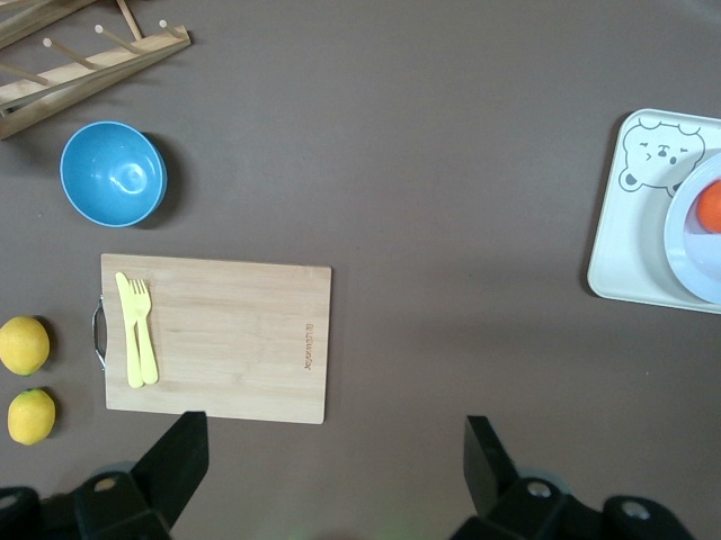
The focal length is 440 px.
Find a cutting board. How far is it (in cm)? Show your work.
Pixel: (239, 329)
Opposite edges: (107, 332), (326, 345)
Size in the image = √((326 − 107)² + (345 − 332)²) = 219 px
Physical size ≈ 32.4 cm
Distance from the camera = focal length × physical size / size in the image = 440 × 32.4 / 219 = 65.1 cm
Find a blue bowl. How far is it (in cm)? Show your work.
Pixel: (114, 174)
Opposite edges: (77, 209), (147, 139)
Size in the image = √((147 − 77)² + (209 − 139)²) = 99 px
Physical size ≈ 13.2 cm
Distance from the camera = focal length × physical size / size in the image = 440 × 13.2 / 99 = 58.7 cm
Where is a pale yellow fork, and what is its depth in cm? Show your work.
Pixel: (149, 368)
Opposite edges: (138, 279), (151, 383)
Size in the image = √((151 − 138)² + (383 − 279)²) = 105 px
Physical size ≈ 15.5 cm
Distance from the camera = focal length × physical size / size in the image = 440 × 15.5 / 105 = 65.0 cm
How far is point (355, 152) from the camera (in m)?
0.609
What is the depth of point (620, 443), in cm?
67.3
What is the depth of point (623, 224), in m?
0.618
